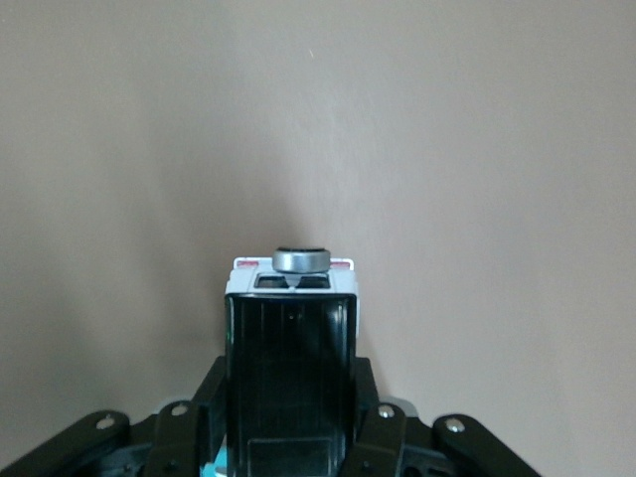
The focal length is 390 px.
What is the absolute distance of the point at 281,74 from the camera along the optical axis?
0.930 feet

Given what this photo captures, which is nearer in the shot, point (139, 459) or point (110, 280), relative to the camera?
point (139, 459)

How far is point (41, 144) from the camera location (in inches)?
10.92

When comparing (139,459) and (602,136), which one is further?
(602,136)

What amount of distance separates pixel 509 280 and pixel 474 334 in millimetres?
53

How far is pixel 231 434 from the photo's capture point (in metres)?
0.138

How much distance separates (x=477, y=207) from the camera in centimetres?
30.5

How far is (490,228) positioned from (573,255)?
0.077 meters

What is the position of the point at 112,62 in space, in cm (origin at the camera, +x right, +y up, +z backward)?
(-15.0, 12.8, -27.4)

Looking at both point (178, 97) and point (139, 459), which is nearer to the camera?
point (139, 459)

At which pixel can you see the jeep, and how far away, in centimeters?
(291,328), 13.3 centimeters

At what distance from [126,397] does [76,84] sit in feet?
0.786

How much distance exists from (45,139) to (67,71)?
52mm

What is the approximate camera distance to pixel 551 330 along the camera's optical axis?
0.321m

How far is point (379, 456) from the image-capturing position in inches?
3.70

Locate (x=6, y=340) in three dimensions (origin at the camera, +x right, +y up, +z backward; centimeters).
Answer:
(-24.1, -7.7, -29.2)

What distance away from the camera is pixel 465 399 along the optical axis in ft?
1.060

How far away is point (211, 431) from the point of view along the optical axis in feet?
0.407
